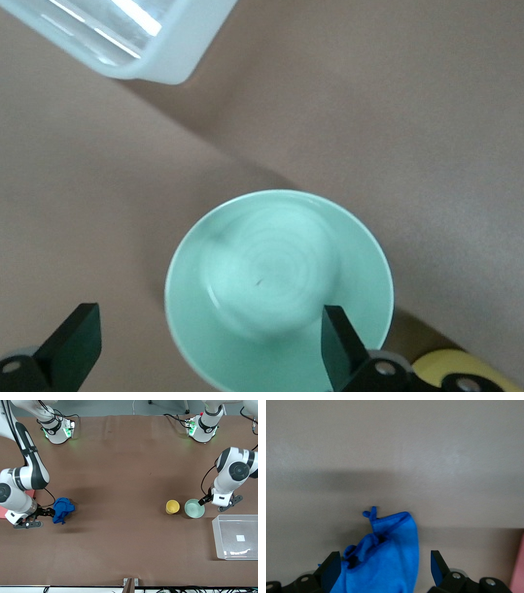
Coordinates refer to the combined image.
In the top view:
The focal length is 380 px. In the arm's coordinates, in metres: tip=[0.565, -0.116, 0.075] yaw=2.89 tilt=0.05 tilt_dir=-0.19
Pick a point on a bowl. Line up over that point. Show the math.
Bowl: pixel (274, 289)
Spot straight below the gripper: (224, 270)
Offset right in the image ≈ 0.032 m
Offset up in the image ≈ -0.012 m
Image right, in the arm's axes = (cos(yaw), sin(yaw)) = (cos(2.89), sin(2.89)) = (-0.969, 0.249)
Image up, in the arm's axes = (-sin(yaw), cos(yaw)) = (-0.249, -0.969)
Move = offset right × image right + offset up × image up = 0.032 × (-0.969, 0.249) + (-0.012) × (-0.249, -0.969) = (-0.028, 0.020) m
New position = tip + move = (0.565, -0.116) + (-0.028, 0.020) = (0.537, -0.096) m
Length of the move = √((-0.028)² + 0.020²) = 0.034 m
Lined up before moving (within 0.02 m)? 0.034 ≥ 0.02, so no
